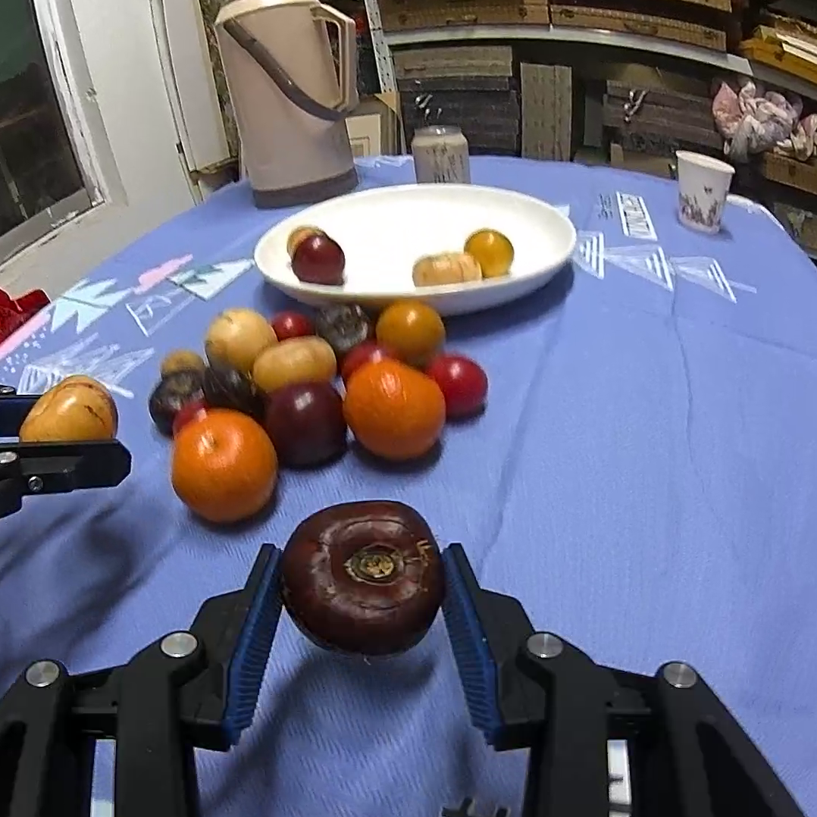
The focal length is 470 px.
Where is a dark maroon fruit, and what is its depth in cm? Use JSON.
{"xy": [363, 588], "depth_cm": 10.5}
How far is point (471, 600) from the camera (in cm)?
9.4
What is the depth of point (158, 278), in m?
0.461
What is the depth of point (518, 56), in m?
0.994
